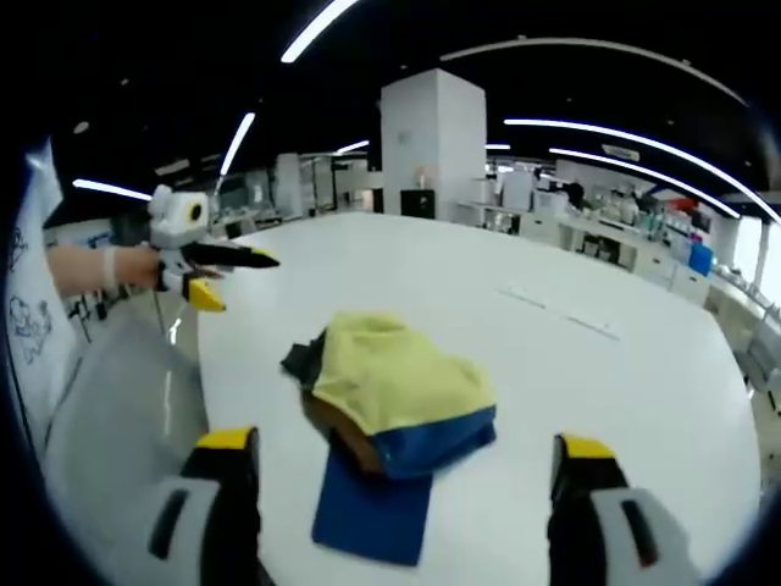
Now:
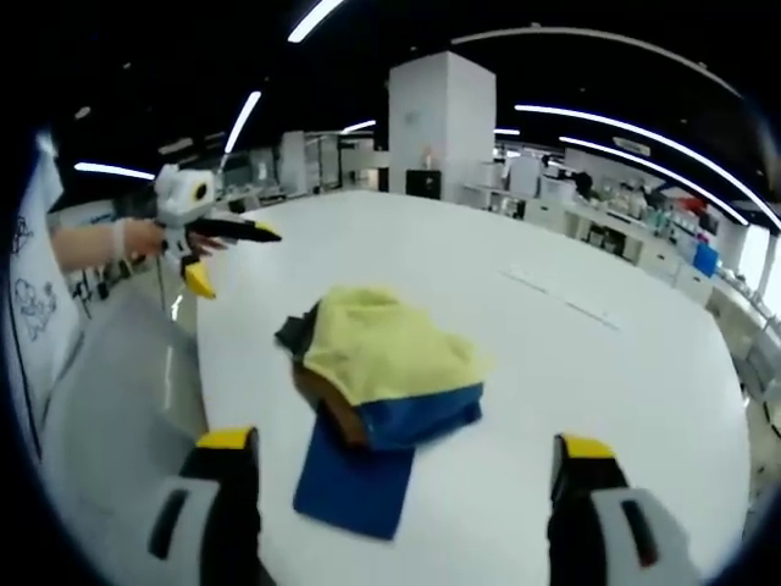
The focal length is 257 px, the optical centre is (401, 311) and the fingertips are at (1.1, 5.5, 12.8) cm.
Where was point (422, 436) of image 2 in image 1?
[439, 462]
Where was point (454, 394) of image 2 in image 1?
[468, 418]
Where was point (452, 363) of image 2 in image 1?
[463, 387]
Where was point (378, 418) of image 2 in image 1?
[395, 446]
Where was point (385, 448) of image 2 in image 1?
[403, 476]
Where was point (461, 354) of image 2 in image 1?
[472, 378]
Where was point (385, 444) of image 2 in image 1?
[402, 473]
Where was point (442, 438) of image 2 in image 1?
[457, 462]
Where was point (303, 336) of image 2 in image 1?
[310, 364]
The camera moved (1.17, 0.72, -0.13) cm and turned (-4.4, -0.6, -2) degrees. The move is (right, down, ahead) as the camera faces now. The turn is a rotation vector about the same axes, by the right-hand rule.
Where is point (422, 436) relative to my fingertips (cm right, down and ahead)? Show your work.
In image 1: (439, 462)
Lens distortion: too large to triangulate
Depth by eye ≈ 20.8 cm
Right of the camera ≈ 1.9 cm
Down from the camera ≈ 11.0 cm
From the fingertips = (right, down, depth) − fingertips = (1.9, 11.0, 20.8) − (1.1, 5.5, 12.8) = (0.8, 5.5, 8.0) cm
Between the fingers? no
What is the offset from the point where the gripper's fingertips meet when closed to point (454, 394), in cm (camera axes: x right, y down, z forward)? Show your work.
In image 1: (468, 418)
Lens distortion: too large to triangulate
Depth by eye ≈ 22.1 cm
Right of the camera ≈ 4.8 cm
Down from the camera ≈ 7.5 cm
From the fingertips = (right, down, depth) − fingertips = (4.8, 7.5, 22.1) − (1.1, 5.5, 12.8) = (3.7, 2.0, 9.3) cm
Between the fingers? no
